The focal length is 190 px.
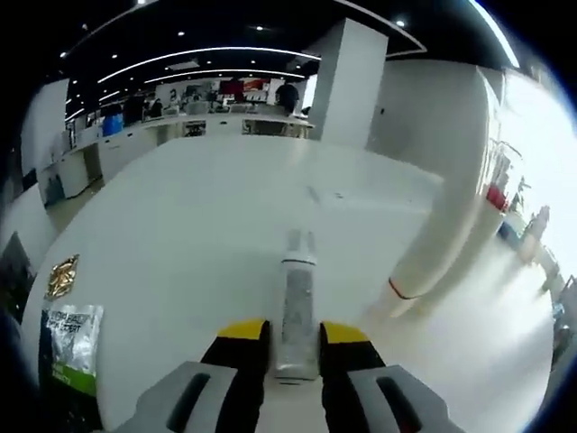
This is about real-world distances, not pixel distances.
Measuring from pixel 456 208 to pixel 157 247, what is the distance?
244 millimetres

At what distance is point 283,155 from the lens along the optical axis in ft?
1.599

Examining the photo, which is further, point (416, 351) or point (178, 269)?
point (178, 269)

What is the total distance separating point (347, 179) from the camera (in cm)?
41.0

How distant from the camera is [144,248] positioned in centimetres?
15.5

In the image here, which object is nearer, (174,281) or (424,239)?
(424,239)

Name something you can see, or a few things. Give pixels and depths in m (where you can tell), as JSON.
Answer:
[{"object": "round white table", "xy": [207, 225], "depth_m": 0.203}, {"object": "white pillar", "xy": [352, 80], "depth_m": 1.738}, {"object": "slim silvery-white tube", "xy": [297, 301], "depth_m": 0.107}, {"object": "green-and-white packet", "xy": [70, 348]}, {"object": "red band", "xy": [402, 294]}]

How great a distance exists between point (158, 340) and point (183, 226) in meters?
0.135

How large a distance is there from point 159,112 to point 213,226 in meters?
5.290

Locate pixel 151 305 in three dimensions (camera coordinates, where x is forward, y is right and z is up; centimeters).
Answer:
(11.3, -11.4, -5.5)

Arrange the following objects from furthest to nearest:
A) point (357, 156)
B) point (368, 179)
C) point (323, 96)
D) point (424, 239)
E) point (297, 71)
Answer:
point (297, 71) > point (323, 96) > point (357, 156) > point (368, 179) > point (424, 239)

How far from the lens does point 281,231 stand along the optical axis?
0.708ft

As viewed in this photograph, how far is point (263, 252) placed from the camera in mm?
184

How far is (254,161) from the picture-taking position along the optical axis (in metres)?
0.417

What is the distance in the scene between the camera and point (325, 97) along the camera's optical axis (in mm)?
1966

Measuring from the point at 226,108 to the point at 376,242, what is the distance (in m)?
4.066

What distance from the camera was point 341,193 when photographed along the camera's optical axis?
1.092ft

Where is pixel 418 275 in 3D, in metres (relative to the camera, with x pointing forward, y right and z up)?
(0.107, 0.083, -0.026)
